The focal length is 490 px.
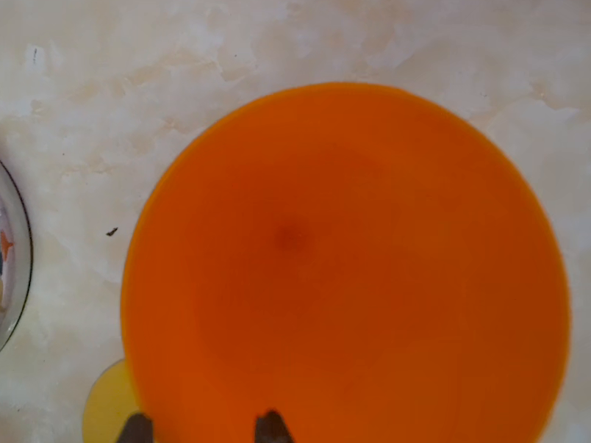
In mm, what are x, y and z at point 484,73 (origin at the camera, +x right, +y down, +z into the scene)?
(92, -72, 267)

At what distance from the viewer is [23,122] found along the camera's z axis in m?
0.25

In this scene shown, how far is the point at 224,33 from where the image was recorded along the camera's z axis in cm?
25.4

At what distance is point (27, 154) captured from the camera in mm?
250

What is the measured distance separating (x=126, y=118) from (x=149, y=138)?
1.6 centimetres

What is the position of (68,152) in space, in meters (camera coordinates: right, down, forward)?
(-0.125, -0.035, 0.252)

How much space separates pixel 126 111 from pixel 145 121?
12 mm

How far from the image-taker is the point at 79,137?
25.1 cm

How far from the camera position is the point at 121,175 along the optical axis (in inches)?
10.05

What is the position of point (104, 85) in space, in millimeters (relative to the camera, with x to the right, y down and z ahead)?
(-105, -70, 250)

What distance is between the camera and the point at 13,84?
0.806 feet

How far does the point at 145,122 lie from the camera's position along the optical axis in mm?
254

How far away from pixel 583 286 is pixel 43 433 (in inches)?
11.34

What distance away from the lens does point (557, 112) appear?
0.891 ft

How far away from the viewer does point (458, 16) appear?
10.37 inches
